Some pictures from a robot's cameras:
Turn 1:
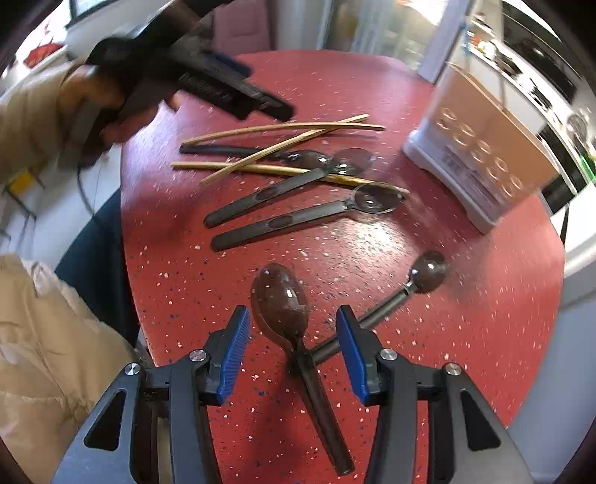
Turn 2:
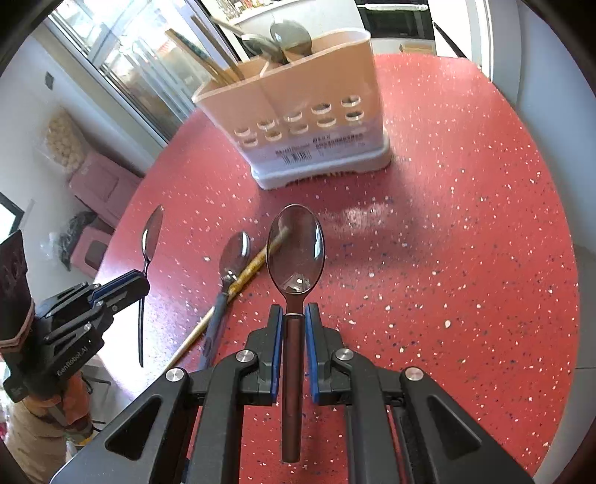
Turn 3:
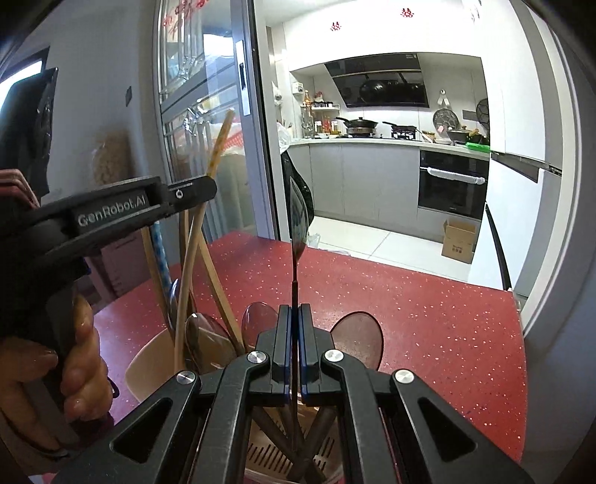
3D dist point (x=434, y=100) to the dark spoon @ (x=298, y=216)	2.259 meters.
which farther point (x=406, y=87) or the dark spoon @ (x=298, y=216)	Point (x=406, y=87).
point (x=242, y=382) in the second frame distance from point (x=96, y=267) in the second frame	1.685 meters.
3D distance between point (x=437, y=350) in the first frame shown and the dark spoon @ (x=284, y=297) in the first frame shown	0.140 meters.
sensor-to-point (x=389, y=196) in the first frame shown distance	0.208 meters.
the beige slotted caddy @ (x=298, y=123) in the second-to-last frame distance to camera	0.177 meters.
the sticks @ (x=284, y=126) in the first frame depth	0.232 meters.
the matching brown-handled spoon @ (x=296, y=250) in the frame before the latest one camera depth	0.131 meters.
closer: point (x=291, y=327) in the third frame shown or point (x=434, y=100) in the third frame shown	Point (x=291, y=327) in the third frame shown.
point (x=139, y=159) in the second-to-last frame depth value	1.069 meters.
